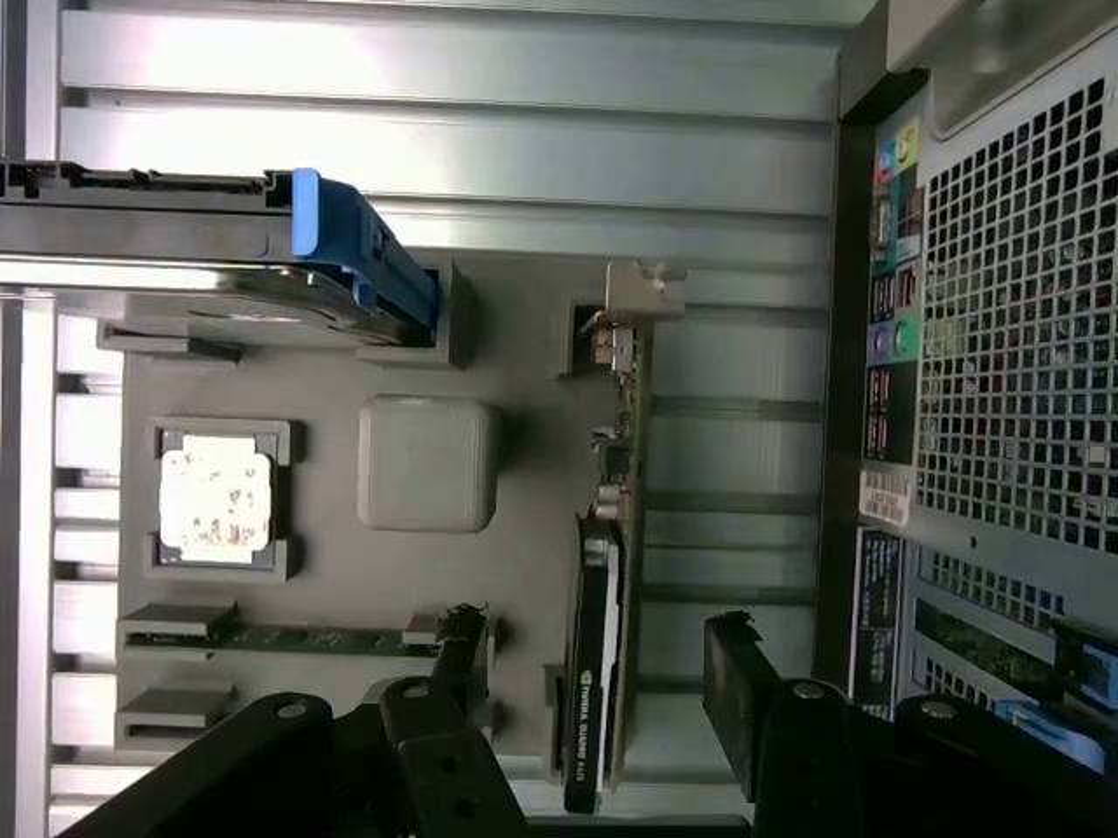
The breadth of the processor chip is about 4.4 cm.
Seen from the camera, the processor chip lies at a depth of 26.7 cm.
